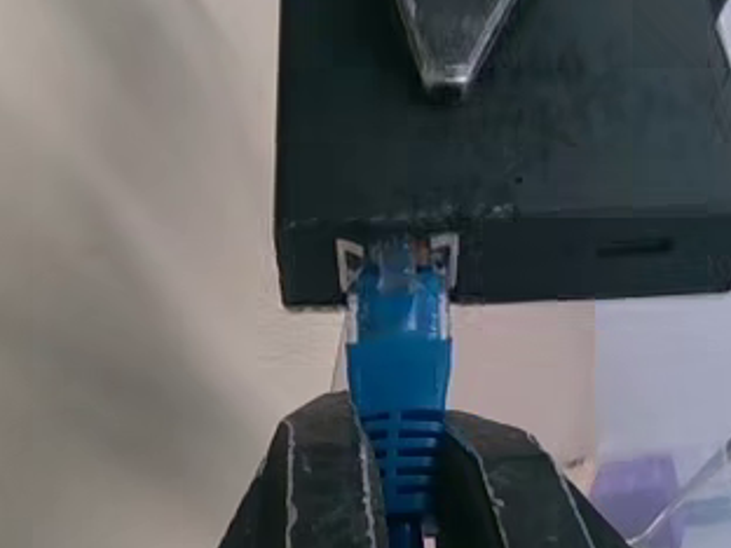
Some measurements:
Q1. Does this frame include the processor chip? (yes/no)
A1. No.

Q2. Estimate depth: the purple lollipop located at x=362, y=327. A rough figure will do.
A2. Not in frame.

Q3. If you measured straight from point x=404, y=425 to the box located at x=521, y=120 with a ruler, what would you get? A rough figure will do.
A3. About 43mm.

